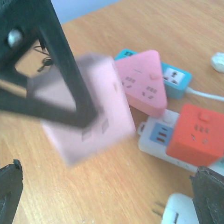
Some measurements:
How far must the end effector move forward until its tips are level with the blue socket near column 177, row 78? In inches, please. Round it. 11 inches along the approach axis.
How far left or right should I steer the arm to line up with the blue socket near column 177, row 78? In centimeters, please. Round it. From here, 13 centimeters to the right.
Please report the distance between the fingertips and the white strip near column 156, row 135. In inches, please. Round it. The white strip near column 156, row 135 is 8 inches away.
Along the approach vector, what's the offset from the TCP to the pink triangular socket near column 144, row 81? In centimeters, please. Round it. Close to 23 centimeters.
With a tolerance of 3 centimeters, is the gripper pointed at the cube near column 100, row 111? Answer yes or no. yes
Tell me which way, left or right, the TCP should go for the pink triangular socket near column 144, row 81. Right, judging by the image.
